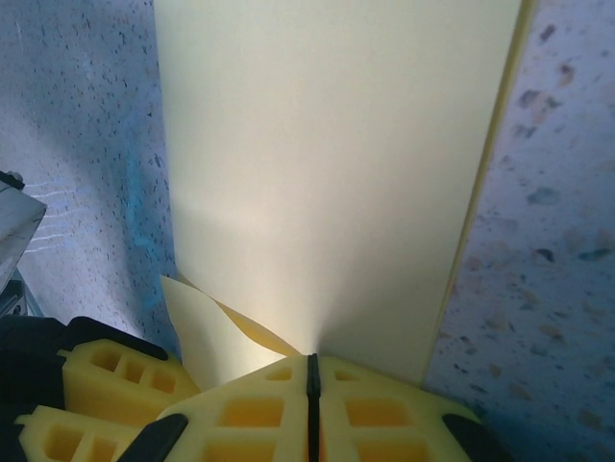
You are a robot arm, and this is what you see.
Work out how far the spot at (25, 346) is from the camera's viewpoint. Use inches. About 5.0 inches
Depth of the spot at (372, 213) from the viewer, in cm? About 7.3 centimetres
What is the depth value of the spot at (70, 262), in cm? About 27.4 centimetres
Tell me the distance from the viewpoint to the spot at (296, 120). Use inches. About 3.2 inches
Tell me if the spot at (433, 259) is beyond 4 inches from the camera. No
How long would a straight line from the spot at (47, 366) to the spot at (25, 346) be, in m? About 0.010 metres
